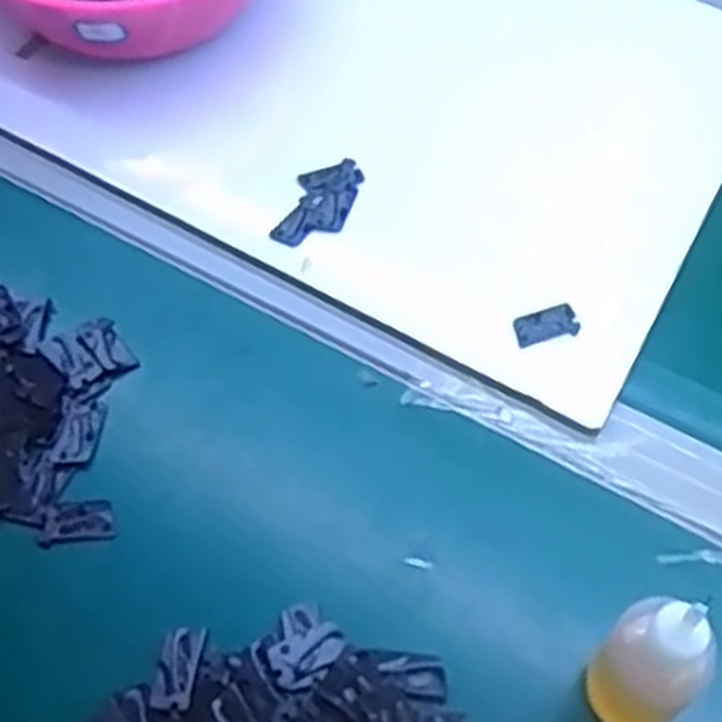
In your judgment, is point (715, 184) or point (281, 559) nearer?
point (281, 559)

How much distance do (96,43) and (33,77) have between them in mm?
81

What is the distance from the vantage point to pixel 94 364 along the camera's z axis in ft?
1.68

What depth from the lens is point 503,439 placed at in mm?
501

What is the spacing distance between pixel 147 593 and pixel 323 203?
21.7 centimetres

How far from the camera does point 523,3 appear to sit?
0.59 meters

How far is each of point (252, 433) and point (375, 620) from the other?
0.10 m

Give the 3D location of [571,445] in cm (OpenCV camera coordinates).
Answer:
(10.1, 3.9, 50.0)

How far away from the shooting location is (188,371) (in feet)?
1.70

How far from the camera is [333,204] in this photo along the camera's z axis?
0.55m

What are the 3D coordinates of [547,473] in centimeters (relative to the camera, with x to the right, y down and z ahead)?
(8.8, 5.1, 49.5)

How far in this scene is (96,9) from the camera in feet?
1.75

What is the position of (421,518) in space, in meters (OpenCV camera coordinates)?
(0.028, 0.070, 0.482)

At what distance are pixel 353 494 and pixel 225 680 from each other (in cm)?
9.5

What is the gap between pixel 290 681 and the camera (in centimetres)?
44.5

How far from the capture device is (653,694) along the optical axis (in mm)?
392

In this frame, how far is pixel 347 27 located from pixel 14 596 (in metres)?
0.34

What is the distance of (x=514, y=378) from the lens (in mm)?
513

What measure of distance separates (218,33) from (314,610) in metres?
0.34

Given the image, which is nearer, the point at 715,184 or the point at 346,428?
the point at 346,428
